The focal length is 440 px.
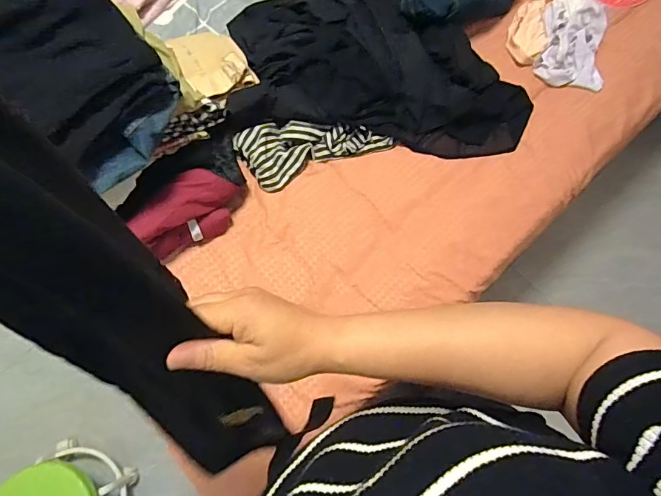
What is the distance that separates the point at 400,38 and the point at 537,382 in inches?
30.77

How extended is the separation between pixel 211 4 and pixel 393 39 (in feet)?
1.642

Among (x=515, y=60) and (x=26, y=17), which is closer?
(x=26, y=17)

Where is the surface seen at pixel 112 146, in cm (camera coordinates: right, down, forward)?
(-33.1, -15.7, 69.3)

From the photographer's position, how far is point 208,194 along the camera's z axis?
0.836 meters

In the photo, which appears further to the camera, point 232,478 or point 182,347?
point 232,478

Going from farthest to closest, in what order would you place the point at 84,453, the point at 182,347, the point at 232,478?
the point at 84,453 → the point at 232,478 → the point at 182,347

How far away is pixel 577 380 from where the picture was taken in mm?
301

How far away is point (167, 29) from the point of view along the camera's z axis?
109.8 centimetres

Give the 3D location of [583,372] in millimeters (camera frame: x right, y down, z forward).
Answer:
(175, 85, 300)

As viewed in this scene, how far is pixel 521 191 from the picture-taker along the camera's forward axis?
911mm

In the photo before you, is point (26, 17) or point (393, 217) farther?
point (393, 217)

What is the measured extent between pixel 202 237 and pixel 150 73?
1.046 ft

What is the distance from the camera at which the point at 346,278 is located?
0.867m

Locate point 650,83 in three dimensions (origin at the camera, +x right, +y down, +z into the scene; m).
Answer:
(0.770, -0.395, 0.974)

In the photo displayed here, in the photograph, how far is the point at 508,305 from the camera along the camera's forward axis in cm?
33.6

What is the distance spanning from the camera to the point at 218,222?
34.64 inches

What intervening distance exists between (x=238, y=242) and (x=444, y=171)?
0.457 metres

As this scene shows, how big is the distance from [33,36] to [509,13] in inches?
39.07

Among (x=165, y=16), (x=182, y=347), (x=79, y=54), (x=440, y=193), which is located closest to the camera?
(x=182, y=347)

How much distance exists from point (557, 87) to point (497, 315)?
876mm

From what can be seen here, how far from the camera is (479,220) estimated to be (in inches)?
35.42

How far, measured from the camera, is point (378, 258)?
0.889 meters
